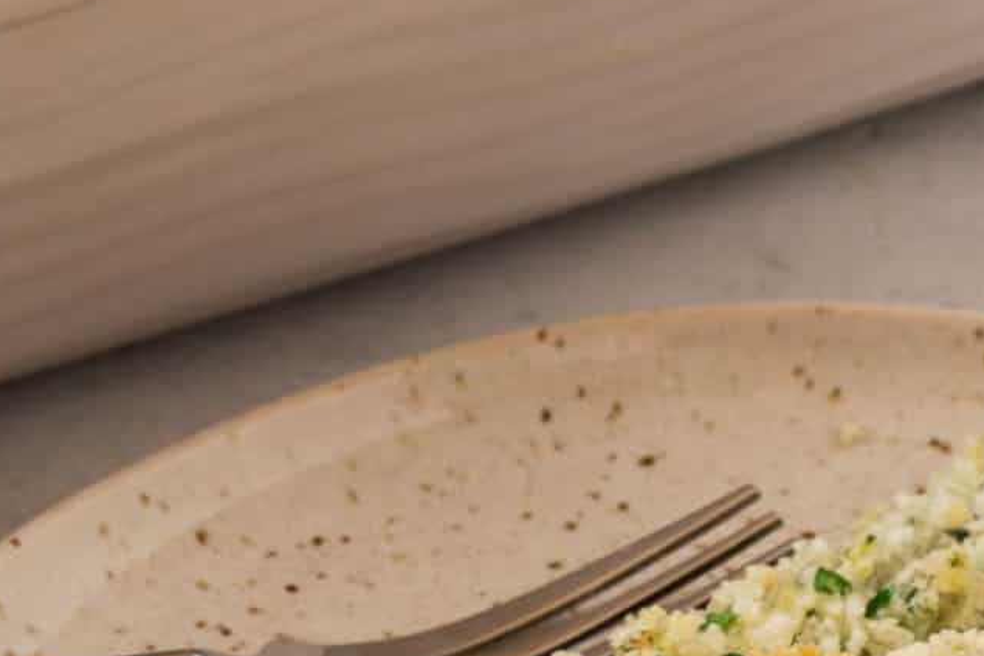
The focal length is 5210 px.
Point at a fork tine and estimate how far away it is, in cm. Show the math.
Pixel: (569, 583)
Opposite edges: (414, 655), (758, 493)
Apparent span = sqrt((758 - 414)^2 + (655 - 493)^2) = 380 px
Physical span: about 4.7 cm
Depth = focal length * physical span / apparent span = 5210 * 4.7 / 380 = 64.4 cm
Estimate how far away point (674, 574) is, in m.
0.65
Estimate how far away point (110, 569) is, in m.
0.64
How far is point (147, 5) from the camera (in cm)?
63.7
